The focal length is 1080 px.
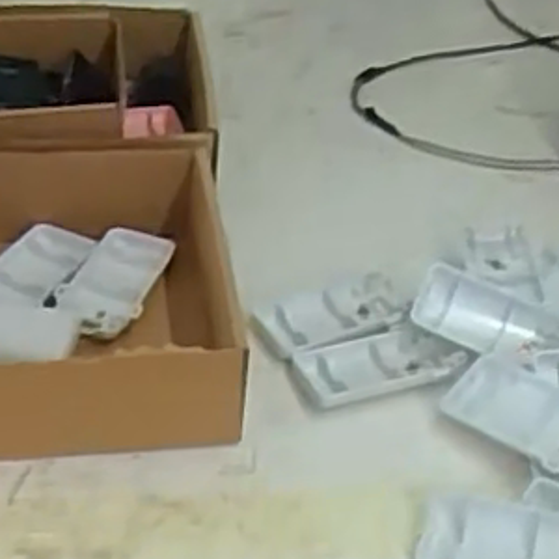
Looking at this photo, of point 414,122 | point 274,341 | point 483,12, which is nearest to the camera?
point 274,341

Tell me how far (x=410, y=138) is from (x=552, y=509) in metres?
0.366

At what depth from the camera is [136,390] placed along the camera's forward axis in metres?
0.536

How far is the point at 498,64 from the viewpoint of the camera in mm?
917

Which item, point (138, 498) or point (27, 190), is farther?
point (27, 190)

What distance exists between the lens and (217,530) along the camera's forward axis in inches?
20.82

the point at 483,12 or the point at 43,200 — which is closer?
the point at 43,200

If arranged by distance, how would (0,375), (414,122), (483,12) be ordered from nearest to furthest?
(0,375)
(414,122)
(483,12)

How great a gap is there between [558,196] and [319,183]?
0.563 feet

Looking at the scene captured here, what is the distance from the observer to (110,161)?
2.179 feet

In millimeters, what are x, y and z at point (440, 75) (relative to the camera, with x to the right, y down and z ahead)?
(132, -167, 897)

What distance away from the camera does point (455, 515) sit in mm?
537

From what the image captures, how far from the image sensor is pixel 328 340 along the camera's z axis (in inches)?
24.83

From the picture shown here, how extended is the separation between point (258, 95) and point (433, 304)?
27.8 centimetres

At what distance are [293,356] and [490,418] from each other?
117mm

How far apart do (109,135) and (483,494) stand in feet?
1.028

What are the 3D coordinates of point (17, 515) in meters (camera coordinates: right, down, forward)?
(-0.129, 0.116, 0.524)

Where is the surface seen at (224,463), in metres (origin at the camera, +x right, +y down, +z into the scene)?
(-0.029, 0.096, 0.561)

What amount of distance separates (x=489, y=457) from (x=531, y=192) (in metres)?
0.270

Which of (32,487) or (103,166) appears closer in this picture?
(32,487)

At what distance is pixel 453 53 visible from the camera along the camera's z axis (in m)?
0.919

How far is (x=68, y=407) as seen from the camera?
1.759ft

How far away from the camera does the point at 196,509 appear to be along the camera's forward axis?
0.536 meters
